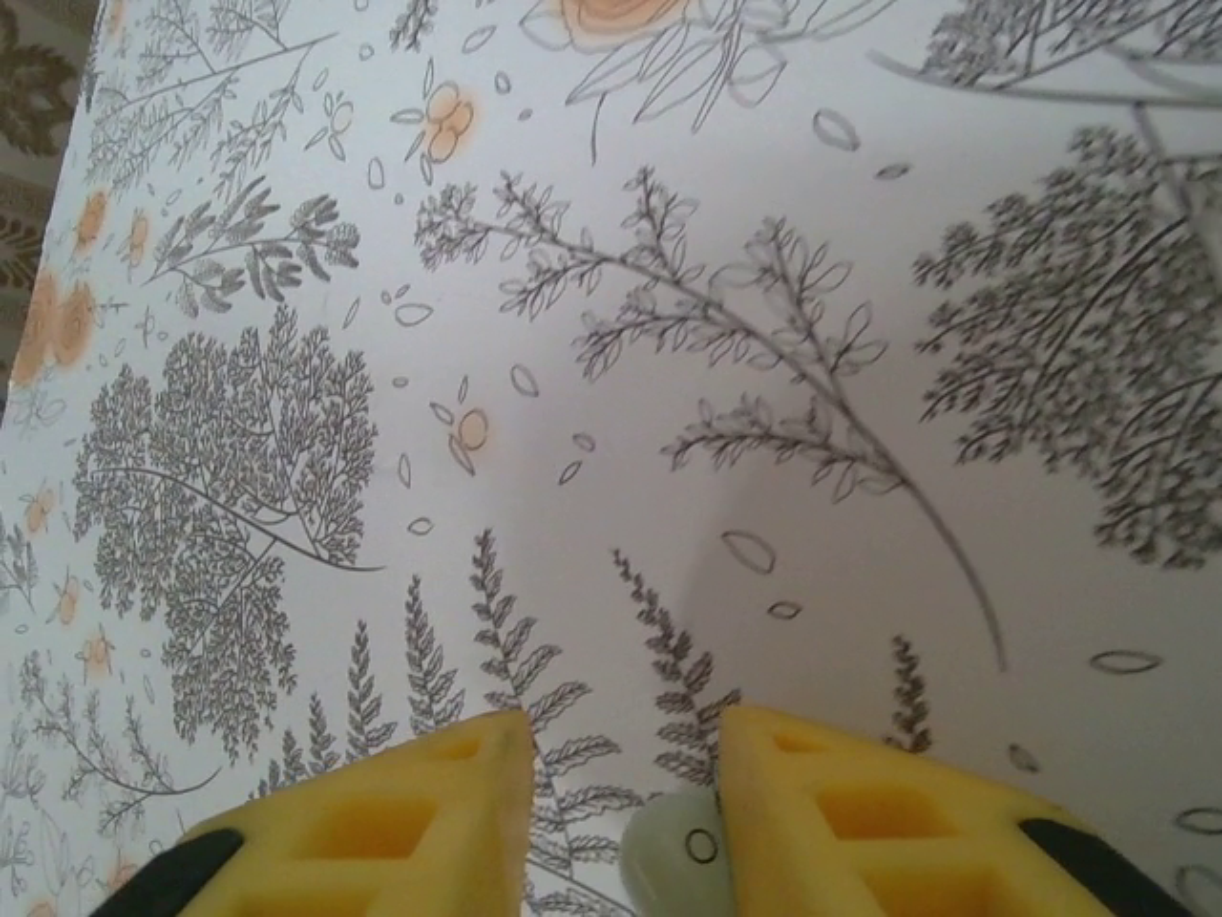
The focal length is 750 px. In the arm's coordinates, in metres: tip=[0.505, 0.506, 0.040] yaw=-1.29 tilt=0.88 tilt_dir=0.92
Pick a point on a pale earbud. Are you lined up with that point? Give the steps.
Pale earbud: at (669, 864)
Where the gripper would land if lowered straight down: (685, 729)
Offset right in the image ≈ 0.001 m
Offset up in the image ≈ -0.016 m
Image right, in the arm's axes = (cos(yaw), sin(yaw)) = (cos(-1.29), sin(-1.29)) = (0.277, -0.961)
Image up, in the arm's axes = (-sin(yaw), cos(yaw)) = (0.961, 0.277)
Move = offset right × image right + offset up × image up = 0.001 × (0.277, -0.961) + (-0.016) × (0.961, 0.277) = (-0.015, -0.005) m
Target = tip + move = (0.505, 0.506) + (-0.015, -0.005) = (0.490, 0.501) m
Distance to move = √((-0.015)² + (-0.005)²) = 0.016 m
Lined up (within 0.02 m)? 0.016 < 0.02, so yes
